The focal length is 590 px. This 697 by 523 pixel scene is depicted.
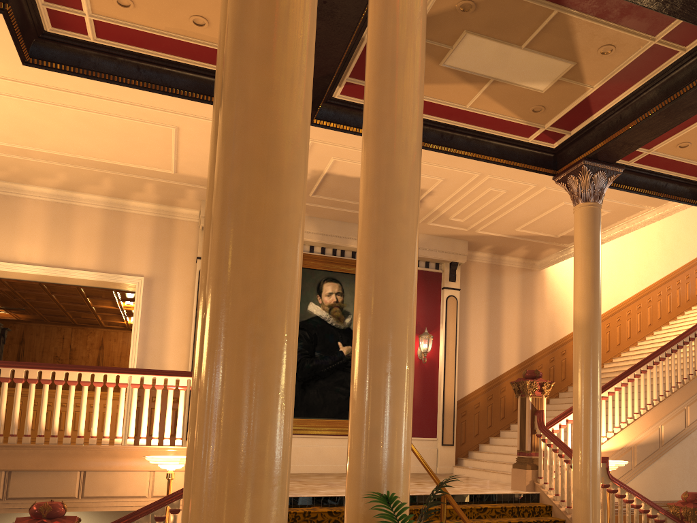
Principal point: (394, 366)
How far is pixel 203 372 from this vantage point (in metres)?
2.12

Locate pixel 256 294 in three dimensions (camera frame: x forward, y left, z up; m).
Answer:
(2.10, 0.50, 0.26)

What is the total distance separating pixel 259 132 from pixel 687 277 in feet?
50.4

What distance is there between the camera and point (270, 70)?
219 centimetres

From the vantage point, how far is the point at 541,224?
36.8ft

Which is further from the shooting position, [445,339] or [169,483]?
[445,339]

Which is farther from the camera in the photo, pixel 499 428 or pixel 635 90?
pixel 499 428

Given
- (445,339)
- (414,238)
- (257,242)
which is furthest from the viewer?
(445,339)

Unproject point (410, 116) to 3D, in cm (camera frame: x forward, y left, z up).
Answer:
(333, -7, 141)

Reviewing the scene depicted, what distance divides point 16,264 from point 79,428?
4.84m

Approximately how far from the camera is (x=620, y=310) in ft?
47.1

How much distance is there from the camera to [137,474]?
22.3 ft

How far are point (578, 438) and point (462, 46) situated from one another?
4739 millimetres

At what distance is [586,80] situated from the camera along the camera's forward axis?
21.3 ft

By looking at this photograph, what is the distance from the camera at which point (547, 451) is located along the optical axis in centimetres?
840

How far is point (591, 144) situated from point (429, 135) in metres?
2.06

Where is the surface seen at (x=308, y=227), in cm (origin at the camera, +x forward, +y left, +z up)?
(1108, 167, 261)

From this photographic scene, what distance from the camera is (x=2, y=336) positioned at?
40.4ft

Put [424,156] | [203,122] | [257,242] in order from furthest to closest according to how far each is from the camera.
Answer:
1. [424,156]
2. [203,122]
3. [257,242]

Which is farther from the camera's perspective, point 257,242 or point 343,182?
point 343,182

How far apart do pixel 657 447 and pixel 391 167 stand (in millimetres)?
7981

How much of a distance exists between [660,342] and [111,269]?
1150cm

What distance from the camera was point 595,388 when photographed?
753cm
